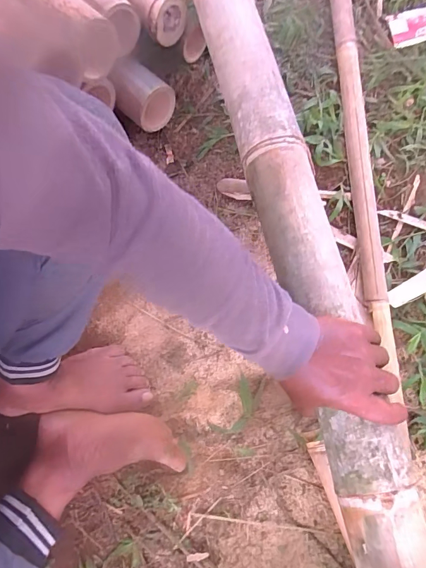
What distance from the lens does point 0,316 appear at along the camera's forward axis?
37.3 cm

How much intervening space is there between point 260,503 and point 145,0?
30.35 inches

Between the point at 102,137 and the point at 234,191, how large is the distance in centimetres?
46.3

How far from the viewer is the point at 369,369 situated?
0.360 m

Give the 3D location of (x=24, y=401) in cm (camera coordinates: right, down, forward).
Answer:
(-25.1, 15.9, 50.9)

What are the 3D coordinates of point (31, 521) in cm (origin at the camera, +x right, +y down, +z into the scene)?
(-22.5, 29.6, 46.1)

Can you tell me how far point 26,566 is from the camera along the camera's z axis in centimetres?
43.9

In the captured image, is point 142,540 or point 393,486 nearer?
point 393,486

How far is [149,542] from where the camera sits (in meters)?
0.522

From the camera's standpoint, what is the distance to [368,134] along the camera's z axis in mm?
681

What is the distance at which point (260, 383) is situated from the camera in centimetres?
58.8

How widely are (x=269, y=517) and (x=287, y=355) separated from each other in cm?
33.0

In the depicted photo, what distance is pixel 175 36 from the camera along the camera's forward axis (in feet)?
2.139

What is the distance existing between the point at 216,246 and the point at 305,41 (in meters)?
0.646

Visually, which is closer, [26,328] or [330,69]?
[26,328]

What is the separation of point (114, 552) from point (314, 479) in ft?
1.016

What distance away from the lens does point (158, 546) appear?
0.520 meters

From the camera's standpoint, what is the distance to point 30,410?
532 mm

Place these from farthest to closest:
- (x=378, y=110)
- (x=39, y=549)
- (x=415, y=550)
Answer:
(x=378, y=110)
(x=39, y=549)
(x=415, y=550)

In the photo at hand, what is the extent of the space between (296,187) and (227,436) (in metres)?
0.373

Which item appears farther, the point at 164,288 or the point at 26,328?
the point at 26,328

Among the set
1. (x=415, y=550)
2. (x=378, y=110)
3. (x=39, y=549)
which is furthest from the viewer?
(x=378, y=110)

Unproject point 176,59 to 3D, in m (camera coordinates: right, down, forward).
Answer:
(-0.061, -0.388, 0.692)
